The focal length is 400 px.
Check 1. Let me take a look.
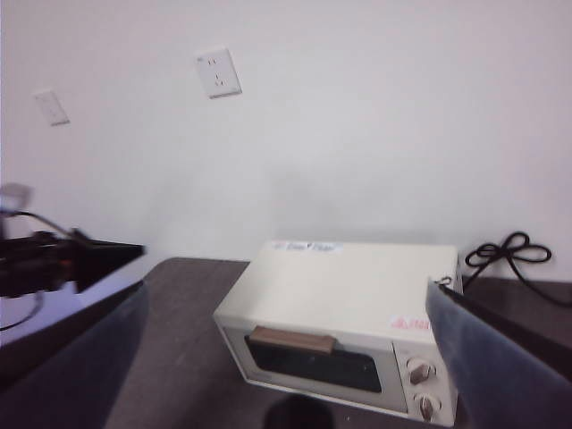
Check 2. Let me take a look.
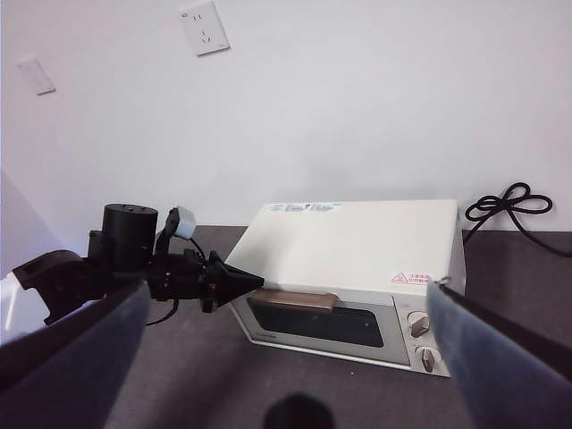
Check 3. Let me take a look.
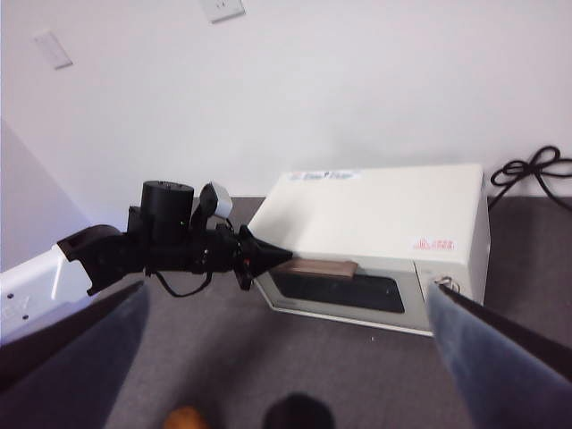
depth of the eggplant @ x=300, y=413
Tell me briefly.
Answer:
Looks like 62.1 cm.
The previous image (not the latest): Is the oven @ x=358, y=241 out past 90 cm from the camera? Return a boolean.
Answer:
False
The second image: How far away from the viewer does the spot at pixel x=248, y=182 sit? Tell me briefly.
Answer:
The spot at pixel x=248, y=182 sits about 103.6 cm away.
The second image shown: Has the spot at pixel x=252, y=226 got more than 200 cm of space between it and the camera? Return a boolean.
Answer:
False
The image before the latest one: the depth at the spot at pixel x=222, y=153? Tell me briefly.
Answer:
Roughly 100.7 cm from the viewpoint.
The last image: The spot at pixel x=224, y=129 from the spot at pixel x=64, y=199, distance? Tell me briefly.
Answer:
Looks like 91.8 cm.
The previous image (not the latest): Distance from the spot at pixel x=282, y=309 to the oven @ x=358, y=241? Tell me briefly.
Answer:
I'd say 16.6 cm.
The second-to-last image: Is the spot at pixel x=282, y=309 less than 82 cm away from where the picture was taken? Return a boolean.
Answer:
True
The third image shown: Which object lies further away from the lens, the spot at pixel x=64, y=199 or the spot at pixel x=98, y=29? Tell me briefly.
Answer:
The spot at pixel x=64, y=199, I'd say.
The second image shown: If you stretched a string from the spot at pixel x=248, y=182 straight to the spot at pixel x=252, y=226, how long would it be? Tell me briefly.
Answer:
Looks like 30.8 cm.
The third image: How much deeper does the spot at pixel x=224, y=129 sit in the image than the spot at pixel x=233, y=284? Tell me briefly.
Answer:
By about 13.8 cm.
